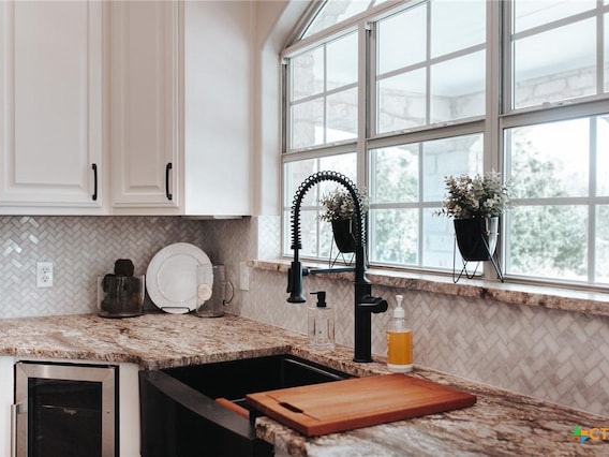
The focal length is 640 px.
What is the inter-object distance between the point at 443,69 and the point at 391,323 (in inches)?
32.6

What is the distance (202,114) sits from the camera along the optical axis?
2701mm

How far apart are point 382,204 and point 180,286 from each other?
121cm

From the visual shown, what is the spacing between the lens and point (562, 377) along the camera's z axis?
1.55m

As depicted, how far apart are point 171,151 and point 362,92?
2.77 ft

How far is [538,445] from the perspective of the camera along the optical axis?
1294mm

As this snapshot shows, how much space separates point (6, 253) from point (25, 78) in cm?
78

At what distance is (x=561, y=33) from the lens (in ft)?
5.50

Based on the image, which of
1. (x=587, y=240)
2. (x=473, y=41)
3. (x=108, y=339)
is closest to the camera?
(x=587, y=240)

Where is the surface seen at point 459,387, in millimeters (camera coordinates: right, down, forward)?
(416, 427, 1712)

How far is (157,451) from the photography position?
6.54ft

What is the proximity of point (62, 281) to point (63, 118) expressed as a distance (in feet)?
2.52

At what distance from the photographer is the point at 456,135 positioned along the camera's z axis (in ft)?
6.42

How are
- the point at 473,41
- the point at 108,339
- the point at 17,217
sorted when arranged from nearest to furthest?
the point at 473,41 < the point at 108,339 < the point at 17,217

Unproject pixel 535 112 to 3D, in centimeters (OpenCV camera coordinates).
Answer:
(62, -31, 171)

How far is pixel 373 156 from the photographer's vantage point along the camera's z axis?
234 centimetres

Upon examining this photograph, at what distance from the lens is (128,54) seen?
274 centimetres

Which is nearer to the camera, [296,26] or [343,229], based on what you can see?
[343,229]

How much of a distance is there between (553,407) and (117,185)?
6.43 feet

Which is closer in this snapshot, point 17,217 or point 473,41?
point 473,41

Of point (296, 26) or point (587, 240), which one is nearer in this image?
point (587, 240)

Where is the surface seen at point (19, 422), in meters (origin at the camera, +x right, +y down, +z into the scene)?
(-1.00, 0.68, 2.27)

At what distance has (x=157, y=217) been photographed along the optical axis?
319 cm
